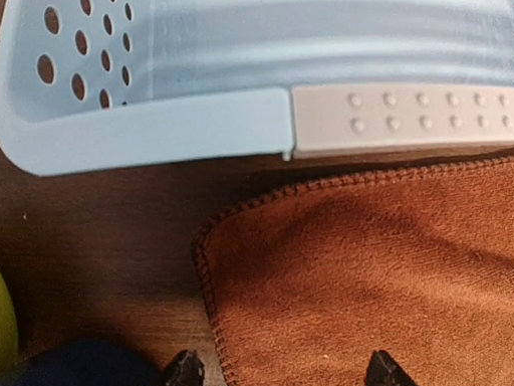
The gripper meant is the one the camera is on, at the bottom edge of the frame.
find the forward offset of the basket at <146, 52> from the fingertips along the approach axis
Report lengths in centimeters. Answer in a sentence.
Along where the gripper points, the separation between its tips and the basket at <146, 52> is 8.5 cm.

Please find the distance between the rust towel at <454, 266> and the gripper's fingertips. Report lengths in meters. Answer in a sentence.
The rust towel at <454, 266> sits 0.095 m from the gripper's fingertips.

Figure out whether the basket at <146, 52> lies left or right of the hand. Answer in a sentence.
Relative to the end effector, the basket at <146, 52> falls on the left.

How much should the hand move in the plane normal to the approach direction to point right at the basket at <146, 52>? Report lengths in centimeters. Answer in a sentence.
Aligning the claw with the basket at <146, 52> in the gripper frame takes 6.1 cm to the left and 8.9 cm up.

